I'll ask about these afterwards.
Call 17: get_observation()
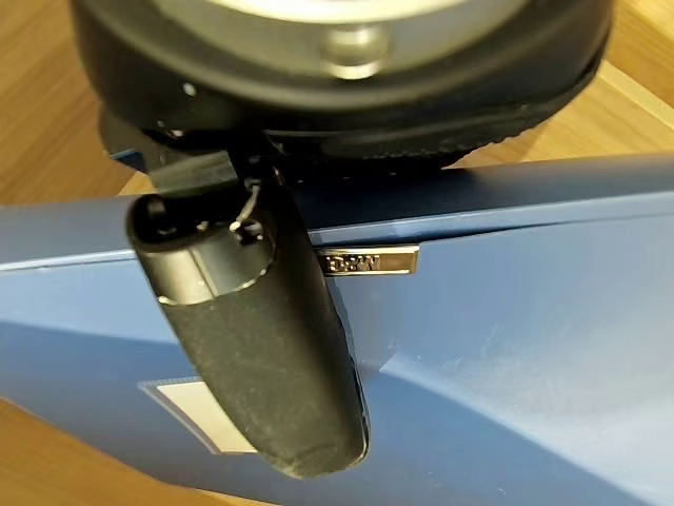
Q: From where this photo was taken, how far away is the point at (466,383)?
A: 11.2 cm
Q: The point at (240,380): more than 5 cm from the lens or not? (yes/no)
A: Yes
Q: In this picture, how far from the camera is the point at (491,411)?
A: 12.0 cm
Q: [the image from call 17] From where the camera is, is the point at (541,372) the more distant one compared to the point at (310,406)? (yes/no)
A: Yes
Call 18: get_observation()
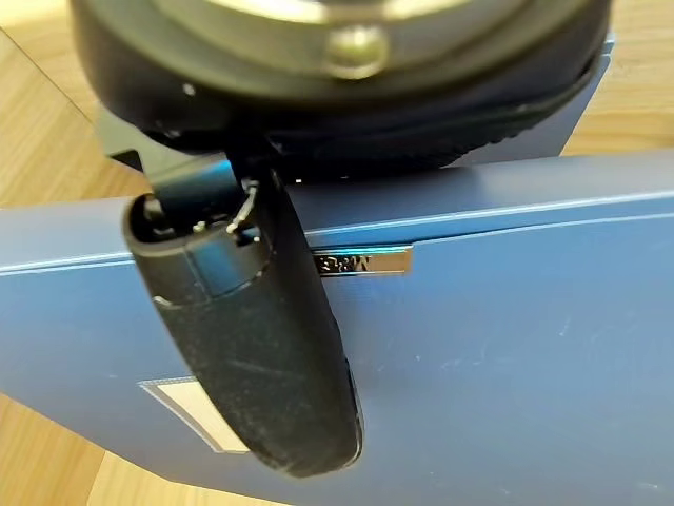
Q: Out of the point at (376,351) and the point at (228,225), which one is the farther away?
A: The point at (376,351)
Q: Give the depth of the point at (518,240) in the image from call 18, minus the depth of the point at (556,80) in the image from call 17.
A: 2.1 cm
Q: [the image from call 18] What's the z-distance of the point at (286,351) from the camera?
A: 6.9 cm
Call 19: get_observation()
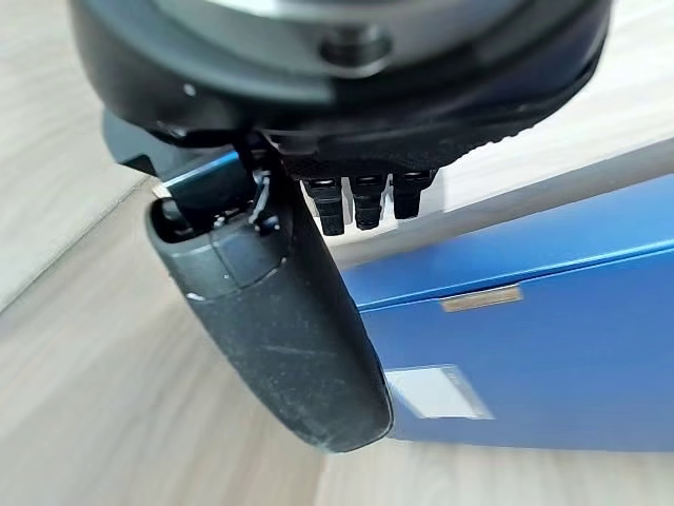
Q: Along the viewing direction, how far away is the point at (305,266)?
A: 6.6 cm
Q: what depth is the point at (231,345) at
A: 6.7 cm
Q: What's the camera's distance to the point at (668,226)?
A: 13.0 cm
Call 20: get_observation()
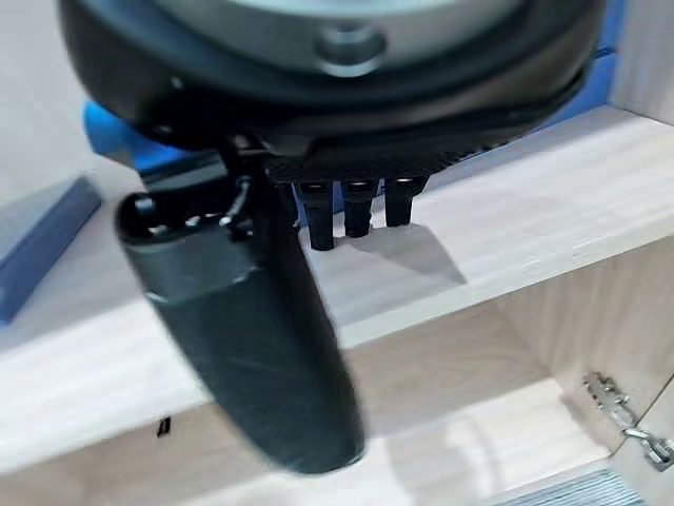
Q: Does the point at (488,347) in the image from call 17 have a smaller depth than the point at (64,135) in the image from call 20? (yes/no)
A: Yes
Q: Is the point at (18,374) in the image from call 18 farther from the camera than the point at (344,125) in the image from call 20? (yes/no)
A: Yes
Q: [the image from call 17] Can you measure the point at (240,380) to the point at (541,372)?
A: 10.0 cm
